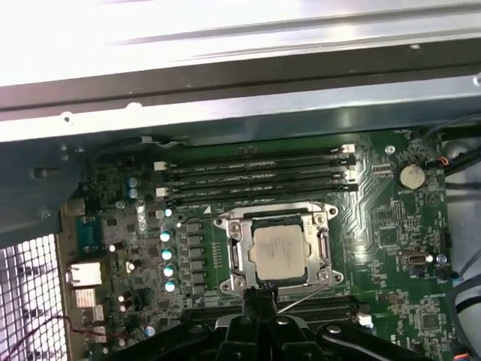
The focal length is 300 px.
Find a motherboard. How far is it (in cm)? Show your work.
Pixel: (336, 217)
Edge pixels: (78, 248), (450, 244)
Size in the image = √((450 − 78)² + (248 − 244)²) = 372 px
Actual size ≈ 30.6 cm
Depth = focal length × actual size / size in the image = 300 × 30.6 / 372 = 24.7 cm
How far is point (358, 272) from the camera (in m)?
0.250
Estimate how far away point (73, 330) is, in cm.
22.4
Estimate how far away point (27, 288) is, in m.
0.270
